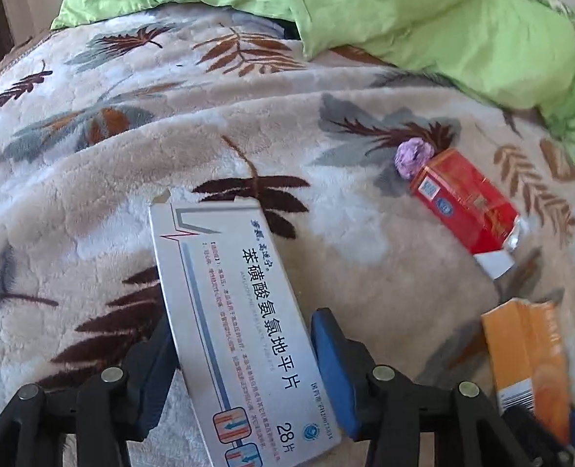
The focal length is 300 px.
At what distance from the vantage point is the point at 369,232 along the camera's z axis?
0.533 feet

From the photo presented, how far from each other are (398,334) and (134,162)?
0.547 ft

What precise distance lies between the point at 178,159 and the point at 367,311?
0.430 ft

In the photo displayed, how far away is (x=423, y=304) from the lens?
144mm

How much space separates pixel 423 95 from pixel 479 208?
0.187 metres

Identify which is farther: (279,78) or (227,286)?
(279,78)

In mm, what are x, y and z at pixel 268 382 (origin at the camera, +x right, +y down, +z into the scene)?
(-5, 53, 98)

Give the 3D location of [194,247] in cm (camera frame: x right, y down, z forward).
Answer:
(-3.5, 0.5, 10.9)

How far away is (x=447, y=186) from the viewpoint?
6.75 inches

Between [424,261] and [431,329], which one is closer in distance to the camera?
[431,329]

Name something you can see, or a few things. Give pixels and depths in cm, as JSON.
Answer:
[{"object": "white medicine box", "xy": [221, 284], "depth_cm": 10.8}, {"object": "purple paper wad", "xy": [414, 157], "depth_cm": 18.4}, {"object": "leaf-patterned fleece blanket", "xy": [6, 206], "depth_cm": 12.1}, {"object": "crumpled red cigarette pack", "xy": [462, 206], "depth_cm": 16.7}]

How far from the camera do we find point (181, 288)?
99 mm

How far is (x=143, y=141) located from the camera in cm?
15.6

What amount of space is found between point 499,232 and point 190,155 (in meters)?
0.200

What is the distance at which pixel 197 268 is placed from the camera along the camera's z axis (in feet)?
0.347

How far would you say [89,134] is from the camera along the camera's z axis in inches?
6.70

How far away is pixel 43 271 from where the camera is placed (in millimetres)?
112

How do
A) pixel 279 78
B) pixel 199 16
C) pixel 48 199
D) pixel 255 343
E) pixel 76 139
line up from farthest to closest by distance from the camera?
pixel 199 16 > pixel 279 78 > pixel 76 139 > pixel 48 199 > pixel 255 343
